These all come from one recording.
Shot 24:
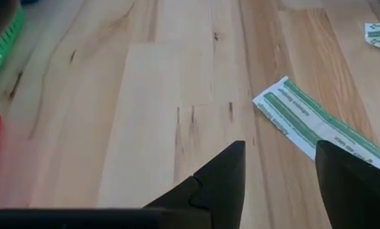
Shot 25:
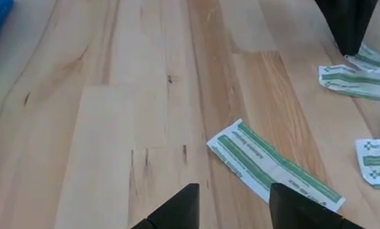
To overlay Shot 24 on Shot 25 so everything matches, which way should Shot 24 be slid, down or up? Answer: Down
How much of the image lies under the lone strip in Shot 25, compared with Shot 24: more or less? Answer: Less
